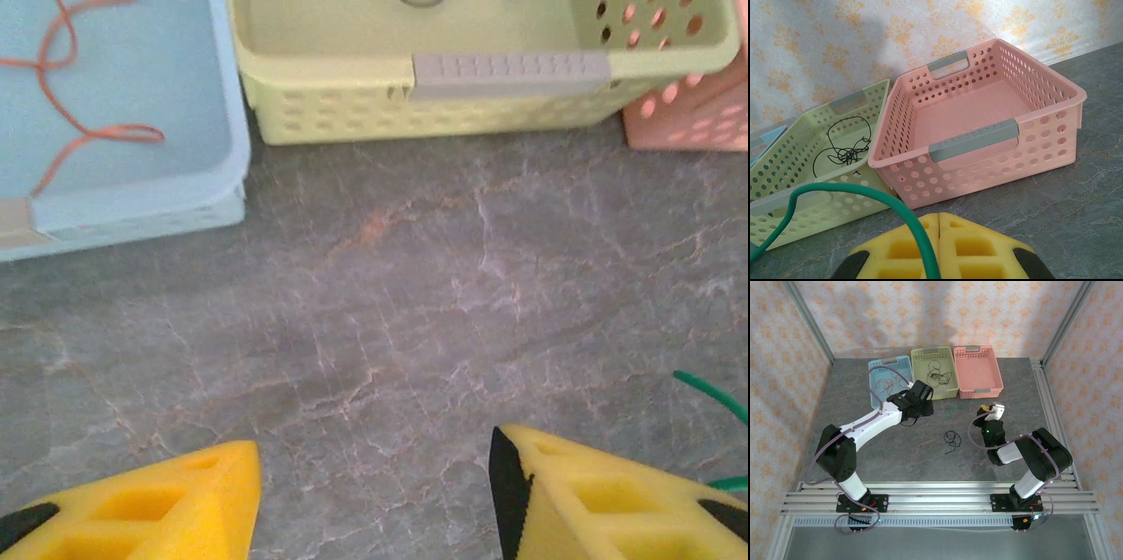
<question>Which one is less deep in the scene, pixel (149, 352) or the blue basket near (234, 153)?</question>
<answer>blue basket near (234, 153)</answer>
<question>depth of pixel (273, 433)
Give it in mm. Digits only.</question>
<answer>216</answer>
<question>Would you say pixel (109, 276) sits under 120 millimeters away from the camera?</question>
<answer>No.</answer>
